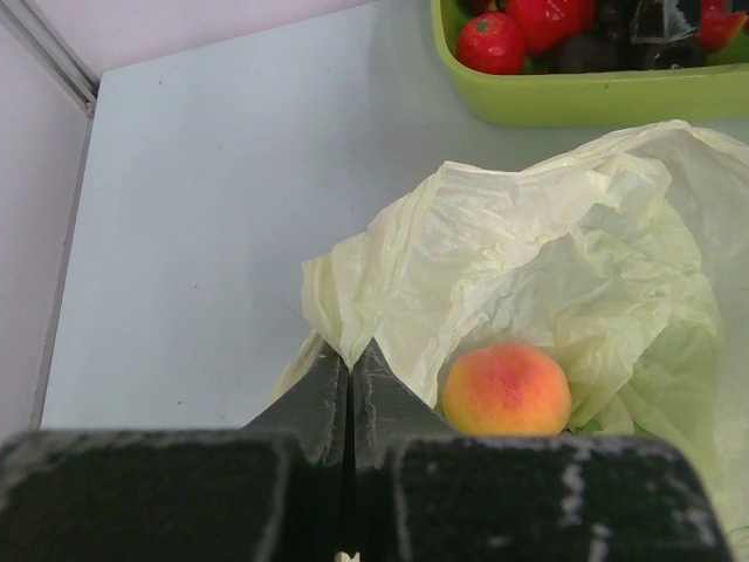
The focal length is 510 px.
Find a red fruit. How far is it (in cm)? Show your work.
Location: (492, 43)
Opposite edges: (458, 43), (523, 43)
Apparent size = 523 - 458 = 65 px
Actual size: about 5.9 cm
Distance from the camera = focal length * actual size / apparent size = 510 * 5.9 / 65 = 46.3 cm
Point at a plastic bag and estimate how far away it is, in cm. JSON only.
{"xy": [636, 254], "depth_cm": 31.3}
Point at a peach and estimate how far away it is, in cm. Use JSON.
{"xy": [506, 395], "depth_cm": 29.9}
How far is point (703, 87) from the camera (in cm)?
38.4
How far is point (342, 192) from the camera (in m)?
0.483
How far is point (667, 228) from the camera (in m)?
0.313
